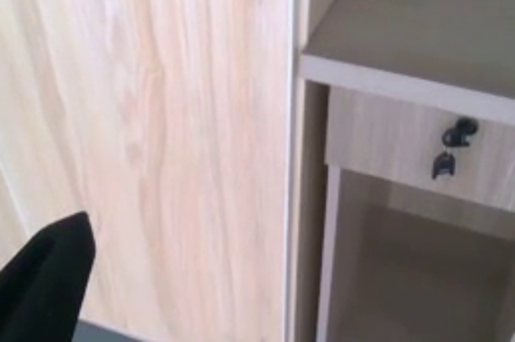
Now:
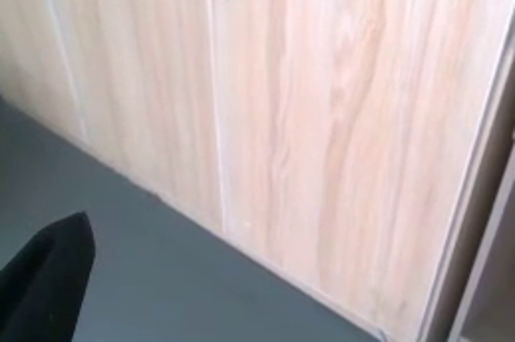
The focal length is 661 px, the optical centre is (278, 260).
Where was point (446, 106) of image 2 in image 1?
[250, 144]
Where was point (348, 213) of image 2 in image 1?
[181, 265]
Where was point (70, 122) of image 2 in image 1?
out of view
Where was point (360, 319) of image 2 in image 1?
out of view
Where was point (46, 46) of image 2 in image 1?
out of view
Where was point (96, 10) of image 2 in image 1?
out of view
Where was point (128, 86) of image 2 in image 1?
out of view
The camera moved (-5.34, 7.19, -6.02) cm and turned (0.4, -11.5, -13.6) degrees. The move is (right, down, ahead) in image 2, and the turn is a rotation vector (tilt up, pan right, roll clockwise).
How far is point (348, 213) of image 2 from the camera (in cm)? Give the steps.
Same point in image 1: (181, 265)
Lens distortion: small
Without the rotation = (181, 265) rotated by (-0.4, 11.5, 13.6) degrees = (314, 262)
Shift in y = 262 - 213 = 49 px
Pixels from centre = 262 - 260 = 2 px
Depth = (focal length · move down - pixels from centre · move ahead) / shift = (661 · 7.19 - 2 · (-6.02)) / 49 = (4752.59 - (-12.04)) / 49 = 4764.63 / 49 = 97.2 cm
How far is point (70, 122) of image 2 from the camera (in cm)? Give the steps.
Same point in image 1: out of view, so can't triangulate
Depth ≈ 132.4 cm
